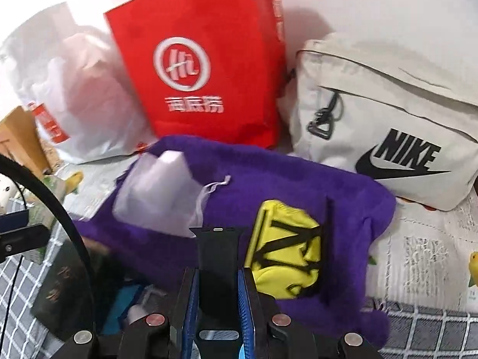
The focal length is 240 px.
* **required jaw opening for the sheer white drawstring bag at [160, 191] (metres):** 0.105
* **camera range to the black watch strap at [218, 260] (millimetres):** 123
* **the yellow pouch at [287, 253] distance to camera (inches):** 9.0
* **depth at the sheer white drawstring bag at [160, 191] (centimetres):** 28.2
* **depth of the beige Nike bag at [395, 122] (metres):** 0.206
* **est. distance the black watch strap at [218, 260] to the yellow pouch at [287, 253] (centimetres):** 12.7
